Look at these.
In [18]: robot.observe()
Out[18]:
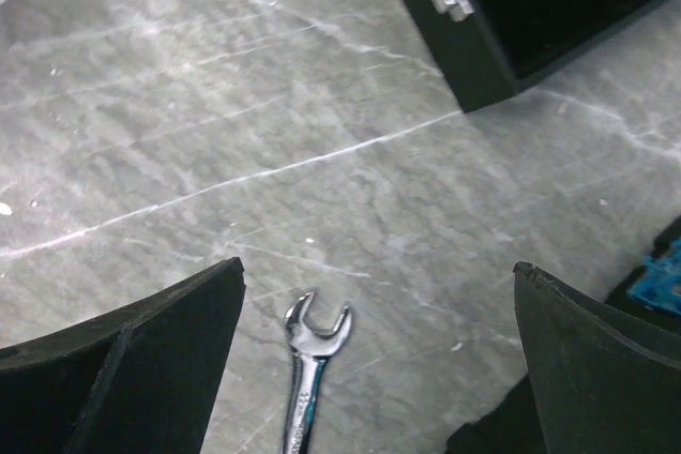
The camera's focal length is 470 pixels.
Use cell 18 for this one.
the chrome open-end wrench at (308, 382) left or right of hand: Left.
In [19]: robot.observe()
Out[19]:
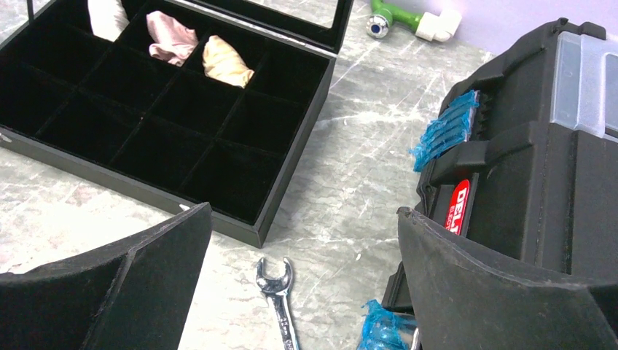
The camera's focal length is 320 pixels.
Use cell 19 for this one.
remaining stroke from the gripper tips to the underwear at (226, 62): 29.8 centimeters.
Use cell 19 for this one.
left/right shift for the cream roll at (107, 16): Left by 27.1 centimeters.
